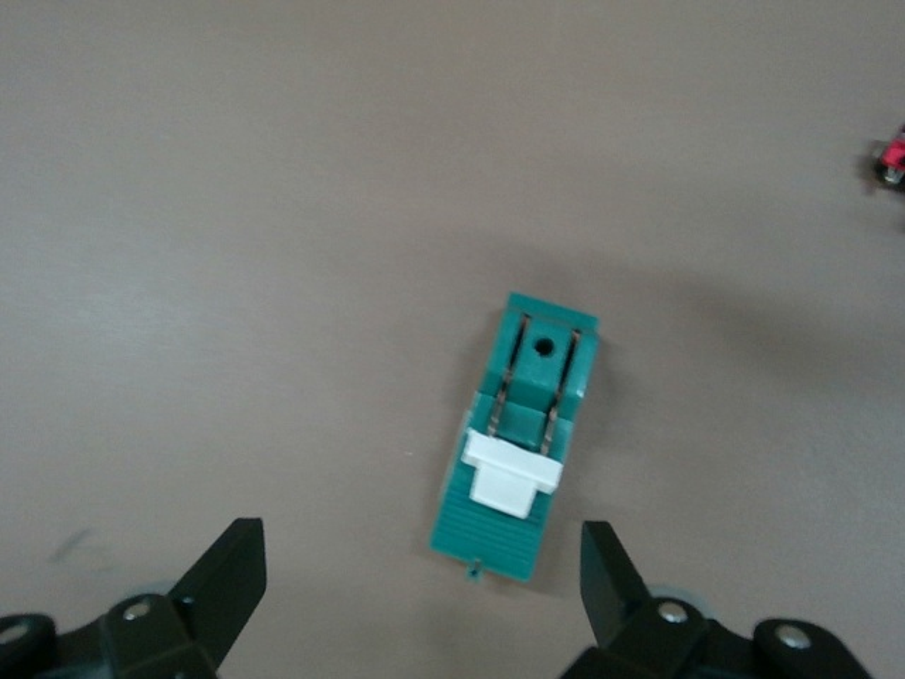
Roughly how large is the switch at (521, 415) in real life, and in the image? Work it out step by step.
Real size: about 12.2 cm
Edge pixels: (473, 576), (555, 304)
Size in pixels = sqrt((555 - 473)^2 + (576 - 304)^2) = 284 px
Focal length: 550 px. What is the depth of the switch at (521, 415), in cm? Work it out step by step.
Distance from the camera = focal length * real size / size in pixels = 550 * 12.2 / 284 = 23.6 cm
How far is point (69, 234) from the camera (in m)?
0.29
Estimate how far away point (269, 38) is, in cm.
32.9
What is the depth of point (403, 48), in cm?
32.6
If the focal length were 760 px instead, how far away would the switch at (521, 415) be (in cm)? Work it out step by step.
Distance from the camera = focal length * real size / size in pixels = 760 * 12.2 / 284 = 32.6 cm
